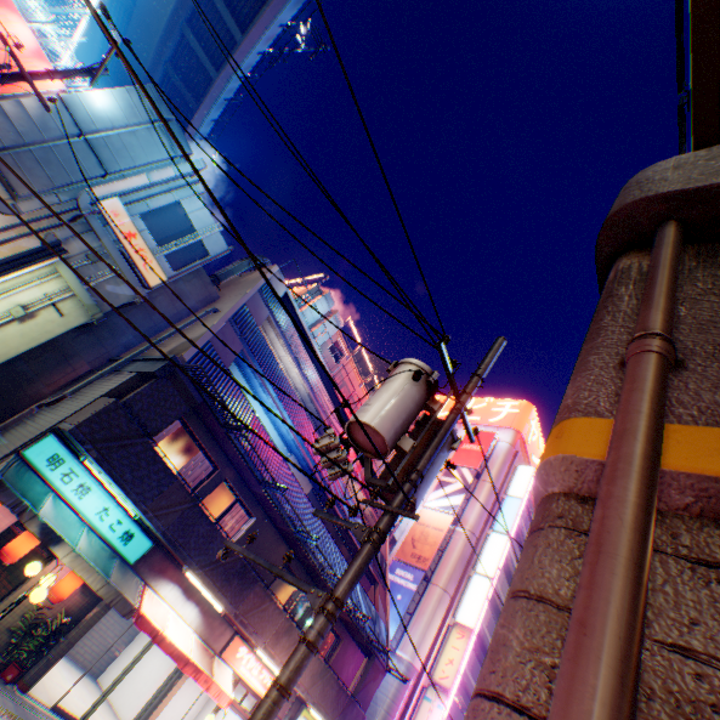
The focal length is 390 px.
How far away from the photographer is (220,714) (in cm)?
1566

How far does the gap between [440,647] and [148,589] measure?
1957 centimetres

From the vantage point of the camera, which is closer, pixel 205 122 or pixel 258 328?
pixel 258 328

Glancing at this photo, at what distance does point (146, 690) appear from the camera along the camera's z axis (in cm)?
1474

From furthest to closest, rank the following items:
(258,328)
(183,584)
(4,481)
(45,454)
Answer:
(258,328), (183,584), (45,454), (4,481)

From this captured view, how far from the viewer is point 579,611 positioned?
4.19 ft

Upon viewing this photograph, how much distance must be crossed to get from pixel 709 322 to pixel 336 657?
821 inches

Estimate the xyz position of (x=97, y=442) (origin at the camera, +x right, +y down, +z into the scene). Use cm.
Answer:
(-652, 207, 979)

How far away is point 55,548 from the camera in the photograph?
942 centimetres

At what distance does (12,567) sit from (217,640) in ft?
22.4

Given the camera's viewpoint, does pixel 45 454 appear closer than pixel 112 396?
Yes

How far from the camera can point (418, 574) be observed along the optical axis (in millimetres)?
24935

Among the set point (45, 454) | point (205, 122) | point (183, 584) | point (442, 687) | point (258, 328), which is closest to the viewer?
point (45, 454)

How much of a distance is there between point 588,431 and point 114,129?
617 inches

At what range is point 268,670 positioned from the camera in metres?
14.7

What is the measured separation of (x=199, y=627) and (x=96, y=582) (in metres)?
4.39

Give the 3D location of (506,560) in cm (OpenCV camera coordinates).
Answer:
(1252, 1706, 3271)

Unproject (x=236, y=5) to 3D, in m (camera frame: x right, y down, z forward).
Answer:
(-7.21, -20.68, 22.94)

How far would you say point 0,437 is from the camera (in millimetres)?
11079

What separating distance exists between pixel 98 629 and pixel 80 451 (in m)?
10.9

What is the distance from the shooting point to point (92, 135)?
12175mm

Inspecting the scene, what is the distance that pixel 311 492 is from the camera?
19041mm

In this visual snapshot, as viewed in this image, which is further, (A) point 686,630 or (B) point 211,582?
(B) point 211,582
